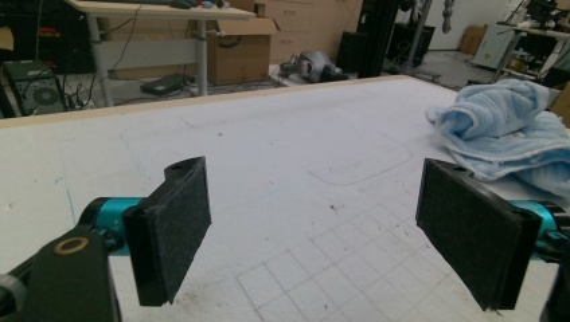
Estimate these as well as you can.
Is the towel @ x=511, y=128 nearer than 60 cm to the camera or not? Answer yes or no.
Yes.
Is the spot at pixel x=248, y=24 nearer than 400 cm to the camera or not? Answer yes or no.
Yes.
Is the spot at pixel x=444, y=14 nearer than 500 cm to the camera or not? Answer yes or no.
Yes.
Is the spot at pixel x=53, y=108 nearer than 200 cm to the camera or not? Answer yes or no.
Yes.
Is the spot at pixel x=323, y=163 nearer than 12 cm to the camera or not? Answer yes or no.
No.
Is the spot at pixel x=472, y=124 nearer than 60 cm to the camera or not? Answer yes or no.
Yes.
